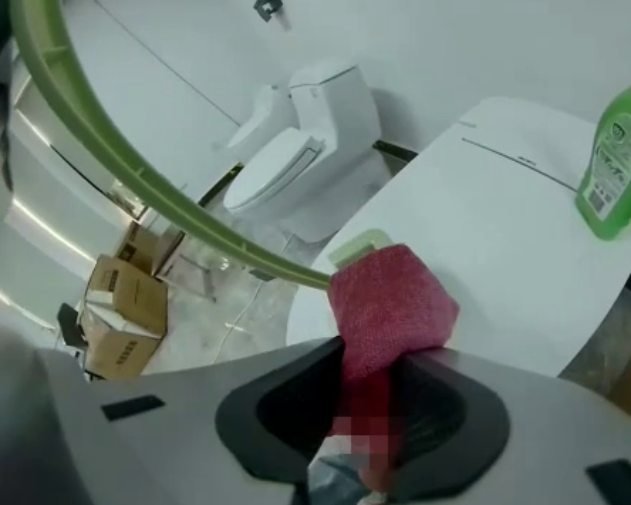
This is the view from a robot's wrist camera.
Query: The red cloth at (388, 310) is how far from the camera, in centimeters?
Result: 9.1 centimeters
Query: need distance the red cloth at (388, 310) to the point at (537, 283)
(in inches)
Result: 8.6 inches
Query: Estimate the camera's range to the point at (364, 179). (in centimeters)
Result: 94.6 centimeters
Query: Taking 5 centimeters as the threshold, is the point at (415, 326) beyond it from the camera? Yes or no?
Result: Yes
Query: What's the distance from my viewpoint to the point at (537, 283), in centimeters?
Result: 15.8 centimeters
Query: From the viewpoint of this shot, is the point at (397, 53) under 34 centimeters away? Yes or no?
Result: No
